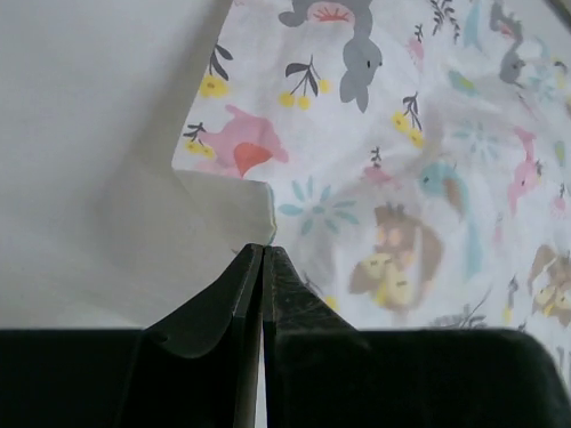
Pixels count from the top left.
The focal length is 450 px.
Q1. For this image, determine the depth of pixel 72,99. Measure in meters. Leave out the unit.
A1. 0.209

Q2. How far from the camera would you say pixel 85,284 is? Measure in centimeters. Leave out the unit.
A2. 20.4

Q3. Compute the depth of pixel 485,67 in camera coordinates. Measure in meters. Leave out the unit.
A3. 0.374

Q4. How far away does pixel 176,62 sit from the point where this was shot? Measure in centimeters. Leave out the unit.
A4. 23.7

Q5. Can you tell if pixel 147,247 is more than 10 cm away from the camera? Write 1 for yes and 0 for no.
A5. 1

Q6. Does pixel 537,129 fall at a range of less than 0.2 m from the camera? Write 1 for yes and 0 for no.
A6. 0

